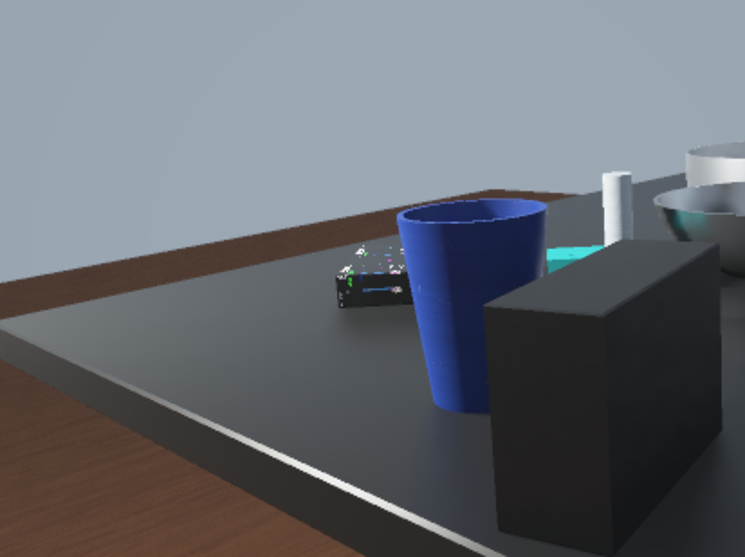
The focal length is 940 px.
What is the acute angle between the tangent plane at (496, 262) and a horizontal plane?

83 deg

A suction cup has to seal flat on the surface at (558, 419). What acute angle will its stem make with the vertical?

90 deg

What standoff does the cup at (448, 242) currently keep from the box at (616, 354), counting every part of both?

42 mm

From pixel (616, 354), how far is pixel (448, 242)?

141 mm

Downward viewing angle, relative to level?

12 deg

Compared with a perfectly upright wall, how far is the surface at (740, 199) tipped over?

24 deg

